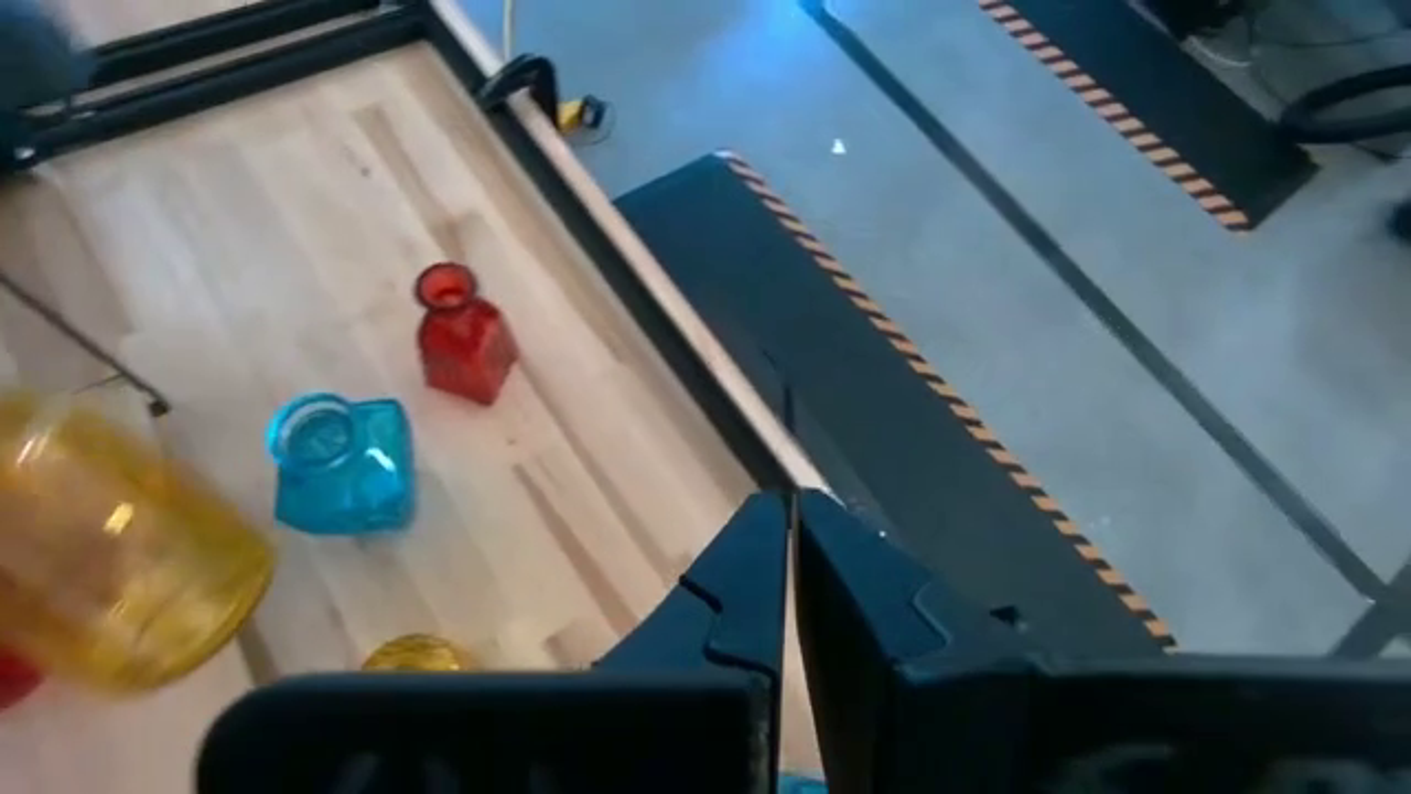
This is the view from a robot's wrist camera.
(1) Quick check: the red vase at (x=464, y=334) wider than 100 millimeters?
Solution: No
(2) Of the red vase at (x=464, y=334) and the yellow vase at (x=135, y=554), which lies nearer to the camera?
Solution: Out of the red vase at (x=464, y=334) and the yellow vase at (x=135, y=554), closest to the camera is the yellow vase.
